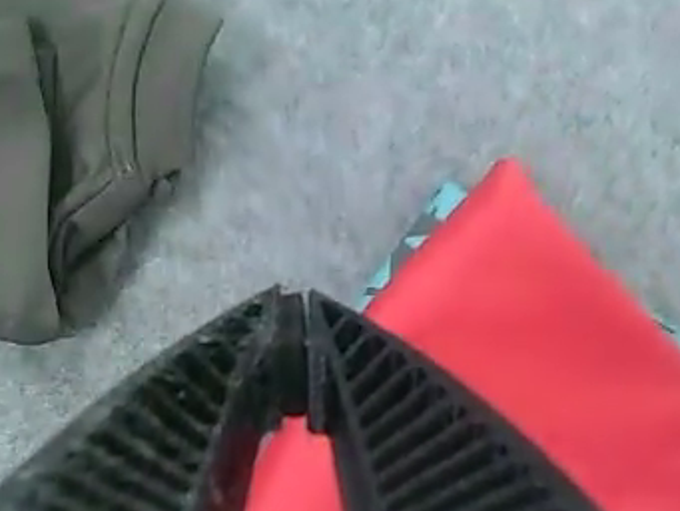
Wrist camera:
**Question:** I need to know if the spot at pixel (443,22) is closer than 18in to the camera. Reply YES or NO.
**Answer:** YES

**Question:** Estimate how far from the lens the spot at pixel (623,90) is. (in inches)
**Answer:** 13.6in

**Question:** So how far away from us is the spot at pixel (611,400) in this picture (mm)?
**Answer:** 314mm

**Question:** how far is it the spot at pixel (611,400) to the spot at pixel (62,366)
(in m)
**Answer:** 0.184m

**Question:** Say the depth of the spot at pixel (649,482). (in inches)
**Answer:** 12.5in

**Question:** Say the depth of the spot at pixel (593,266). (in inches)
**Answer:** 12.0in

